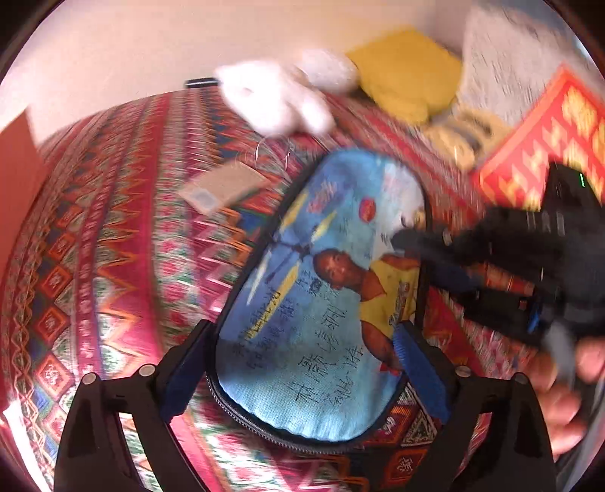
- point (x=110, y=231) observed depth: 0.146 meters
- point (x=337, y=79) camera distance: 0.493 meters
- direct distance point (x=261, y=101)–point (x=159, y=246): 0.242 meters
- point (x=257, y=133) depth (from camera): 0.288 meters
